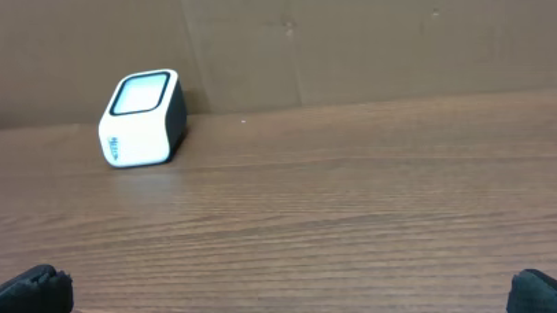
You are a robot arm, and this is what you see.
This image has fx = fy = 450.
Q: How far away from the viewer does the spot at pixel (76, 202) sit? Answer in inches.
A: 21.0 in from the camera.
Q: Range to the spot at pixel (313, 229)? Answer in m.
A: Around 0.404 m.
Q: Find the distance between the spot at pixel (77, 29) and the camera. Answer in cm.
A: Approximately 69.4 cm.
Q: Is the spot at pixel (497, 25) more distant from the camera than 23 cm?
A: yes
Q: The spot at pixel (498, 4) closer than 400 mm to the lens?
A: no
